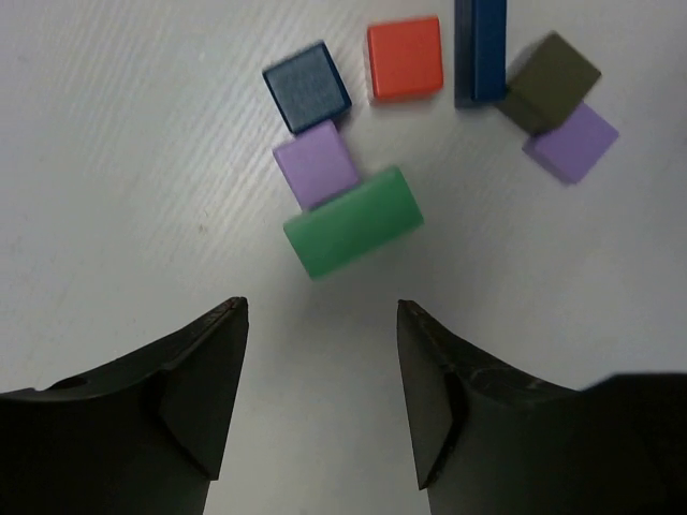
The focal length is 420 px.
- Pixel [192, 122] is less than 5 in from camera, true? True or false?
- false
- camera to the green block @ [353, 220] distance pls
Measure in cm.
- 19.0 cm
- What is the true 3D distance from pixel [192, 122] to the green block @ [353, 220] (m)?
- 0.096 m
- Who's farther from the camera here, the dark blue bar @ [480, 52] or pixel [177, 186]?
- pixel [177, 186]
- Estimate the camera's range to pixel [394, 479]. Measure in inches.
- 10.2 in
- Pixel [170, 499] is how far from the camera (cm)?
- 8.5 cm
